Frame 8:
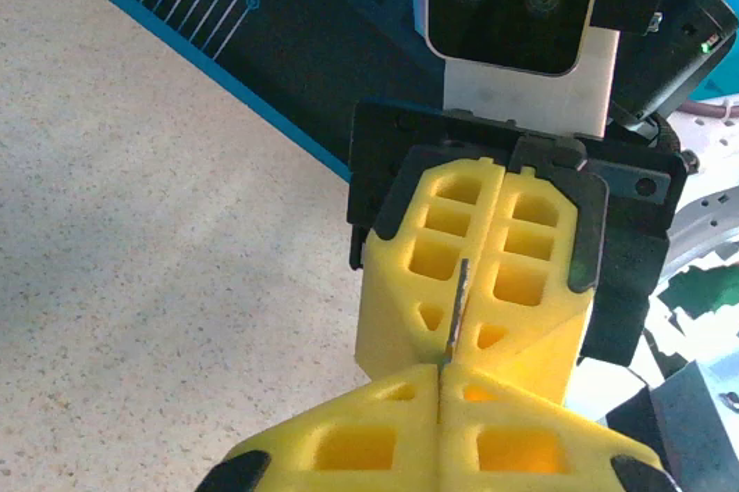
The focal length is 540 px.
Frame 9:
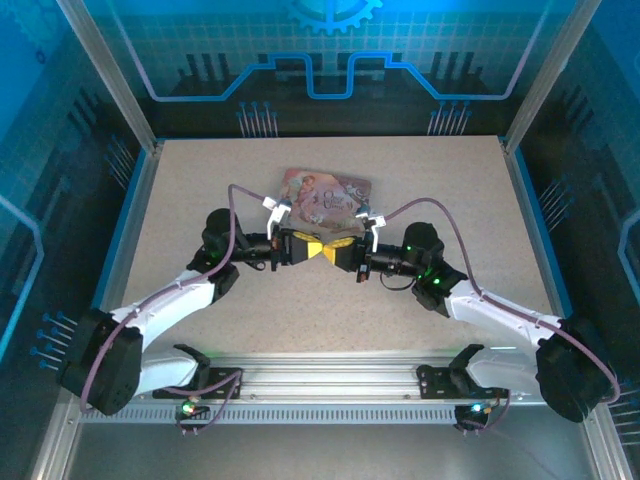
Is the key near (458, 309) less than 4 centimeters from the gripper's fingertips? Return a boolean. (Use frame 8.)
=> True
